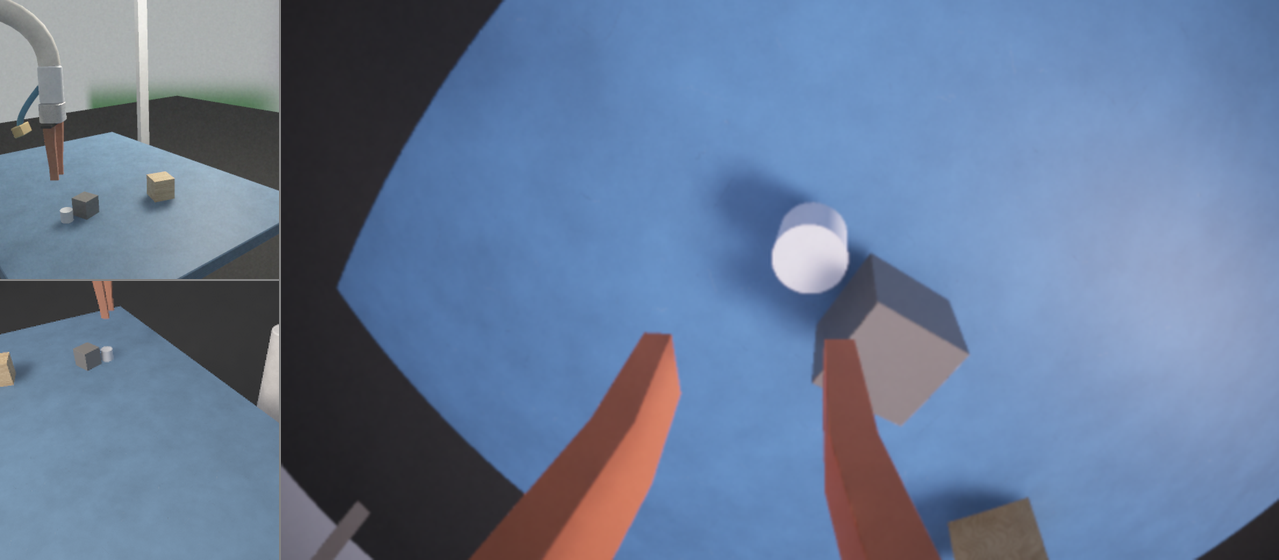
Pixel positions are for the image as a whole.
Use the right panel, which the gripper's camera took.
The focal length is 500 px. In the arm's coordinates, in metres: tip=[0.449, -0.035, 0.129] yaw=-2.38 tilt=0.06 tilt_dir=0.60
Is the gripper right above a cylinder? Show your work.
Cylinder: pixel (810, 249)
Where the gripper would land: (791, 209)
Gap right in the image: about 0.009 m
Gap up in the image: about -0.006 m
Image right, in the arm's axes = (cos(yaw), sin(yaw)) = (cos(-2.38), sin(-2.38)) = (-0.724, -0.690)
Image up, in the arm's axes = (-sin(yaw), cos(yaw)) = (0.690, -0.724)
Move = gap right * image right + gap up * image up = 0.009 * (-0.724, -0.690) + (-0.006) * (0.690, -0.724) = (-0.011, -0.002) m
New position = tip + move = (0.449, -0.035) + (-0.011, -0.002) = (0.438, -0.037) m
Length of the move = sqrt((-0.011)^2 + (-0.002)^2) = 0.011 m
Lined up (within 0.02 m)? 0.011 < 0.02, so yes
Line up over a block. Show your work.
Block: pixel (894, 338)
Where the gripper would land: (791, 209)
Gap right in the image: about 0.043 m
Gap up in the image: about -0.034 m
Image right, in the arm's axes = (cos(yaw), sin(yaw)) = (cos(-2.38), sin(-2.38)) = (-0.724, -0.690)
Image up, in the arm's axes = (-sin(yaw), cos(yaw)) = (0.690, -0.724)
Move = gap right * image right + gap up * image up = 0.043 * (-0.724, -0.690) + (-0.034) * (0.690, -0.724) = (-0.055, -0.005) m
New position = tip + move = (0.449, -0.035) + (-0.055, -0.005) = (0.394, -0.040) m
Length of the move = sqrt((-0.055)^2 + (-0.005)^2) = 0.055 m
Lined up to begin with (within 0.02 m)? 0.055 >= 0.02, so no
